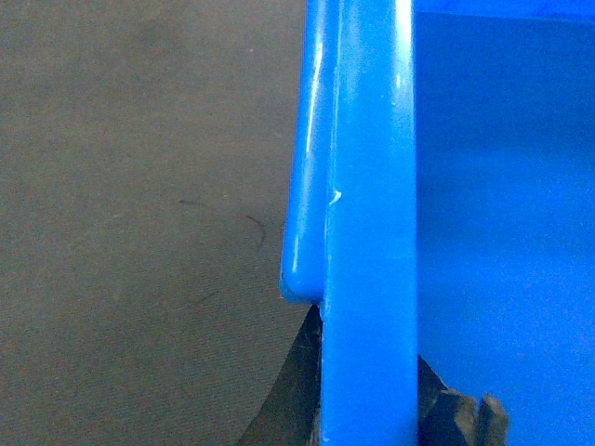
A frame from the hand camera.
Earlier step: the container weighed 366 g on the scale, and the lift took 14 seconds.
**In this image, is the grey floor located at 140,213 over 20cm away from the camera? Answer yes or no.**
yes

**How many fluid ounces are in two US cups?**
16 fluid ounces

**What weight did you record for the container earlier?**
366 g

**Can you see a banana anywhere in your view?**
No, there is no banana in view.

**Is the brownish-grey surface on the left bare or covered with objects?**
It is mostly bare, with just a few small dark marks or strands on it.

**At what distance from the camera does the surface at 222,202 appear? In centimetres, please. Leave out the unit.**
37.0

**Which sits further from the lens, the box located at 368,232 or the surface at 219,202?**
surface at 219,202

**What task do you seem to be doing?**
Possibly handling a blue container

